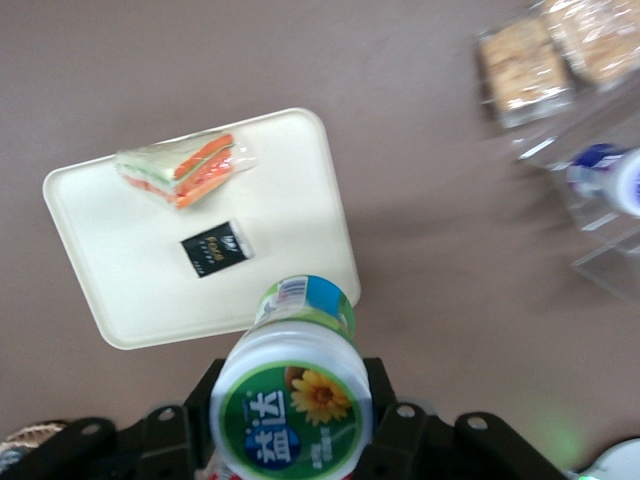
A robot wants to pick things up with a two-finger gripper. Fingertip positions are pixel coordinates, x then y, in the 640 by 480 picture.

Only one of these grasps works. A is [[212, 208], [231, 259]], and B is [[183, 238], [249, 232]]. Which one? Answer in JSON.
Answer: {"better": "B", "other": "finger_hits_object"}

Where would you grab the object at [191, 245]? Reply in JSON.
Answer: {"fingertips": [[207, 219], [232, 271]]}

